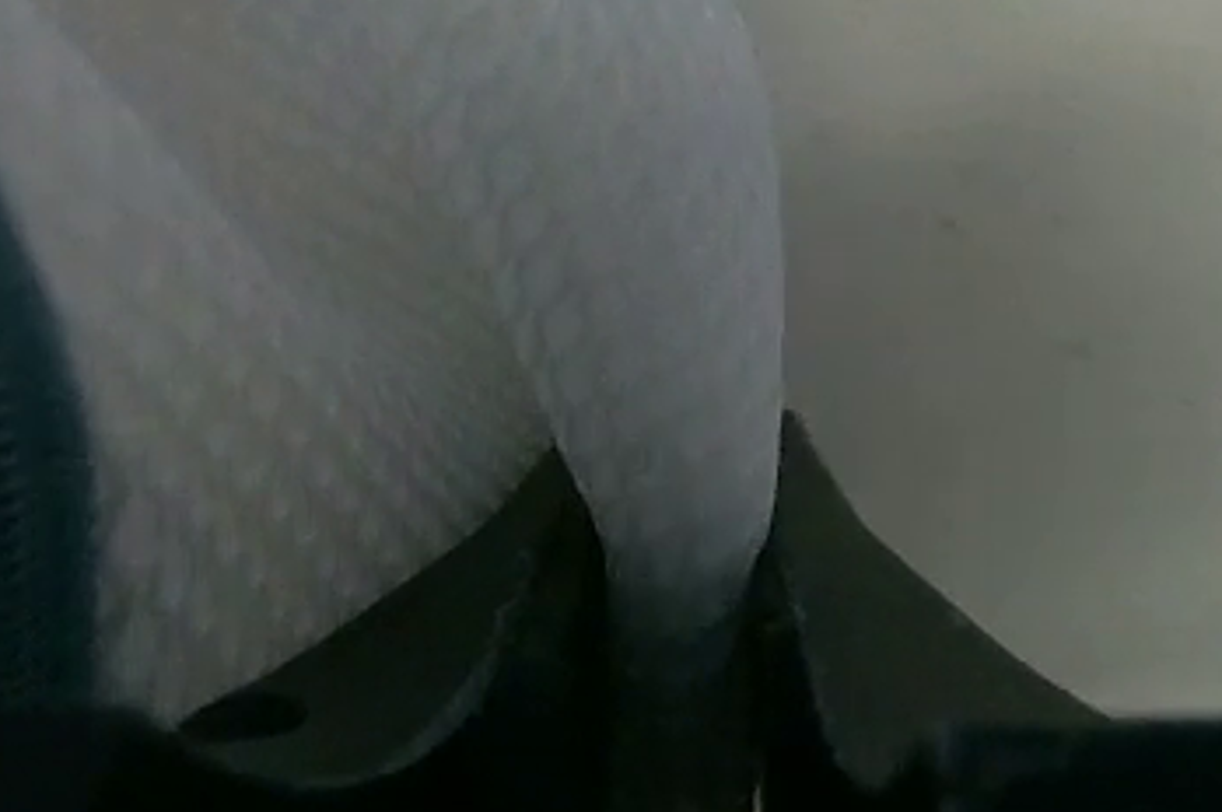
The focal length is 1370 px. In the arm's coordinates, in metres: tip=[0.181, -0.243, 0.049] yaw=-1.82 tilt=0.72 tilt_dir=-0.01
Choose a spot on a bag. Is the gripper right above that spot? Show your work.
Bag: pixel (204, 110)
Going straight down, the gripper lands at: (784, 353)
Gap right in the image: about -0.062 m
Gap up in the image: about 0.036 m
Image right, in the arm's axes = (cos(yaw), sin(yaw)) = (cos(-1.82), sin(-1.82)) = (-0.247, -0.969)
Image up, in the arm's axes = (-sin(yaw), cos(yaw)) = (0.969, -0.247)
Move = gap right * image right + gap up * image up = -0.062 * (-0.247, -0.969) + 0.036 * (0.969, -0.247) = (0.050, 0.051) m
Target = tip + move = (0.181, -0.243) + (0.050, 0.051) = (0.231, -0.192) m
Length of the move = sqrt(0.050^2 + 0.051^2) = 0.071 m
Lined up (within 0.02 m)? 0.071 >= 0.02, so no
